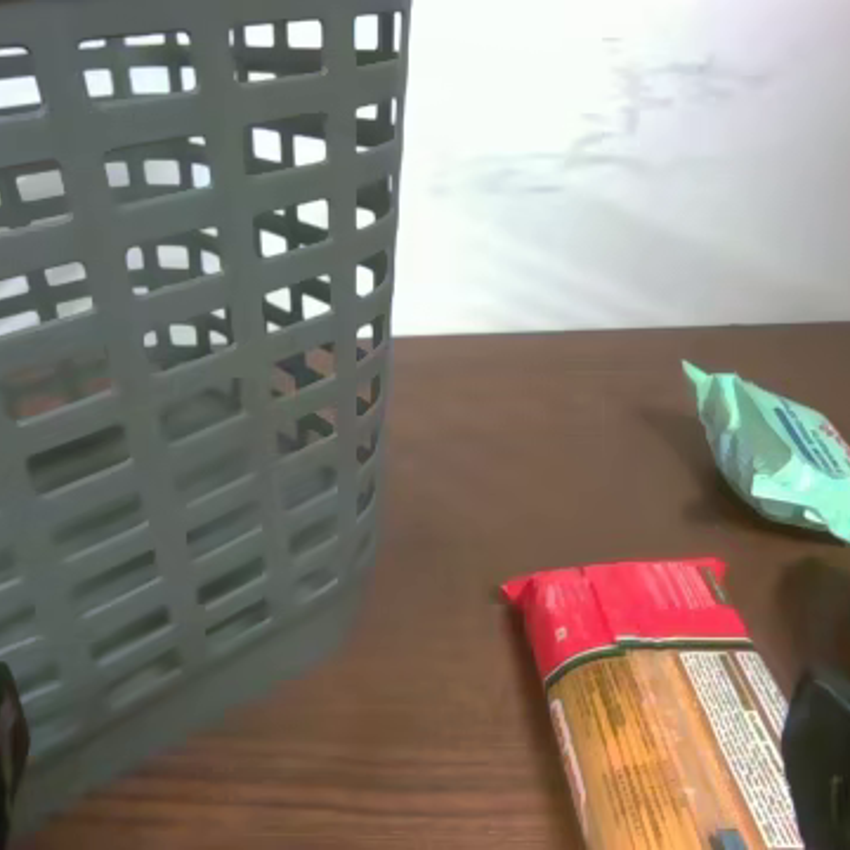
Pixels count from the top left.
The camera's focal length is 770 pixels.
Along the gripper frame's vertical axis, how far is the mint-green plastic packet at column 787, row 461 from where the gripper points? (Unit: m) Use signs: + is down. 0.097
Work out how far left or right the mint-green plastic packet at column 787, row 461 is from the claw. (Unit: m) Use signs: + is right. 0.180
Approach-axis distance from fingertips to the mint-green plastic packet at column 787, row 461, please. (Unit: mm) 252
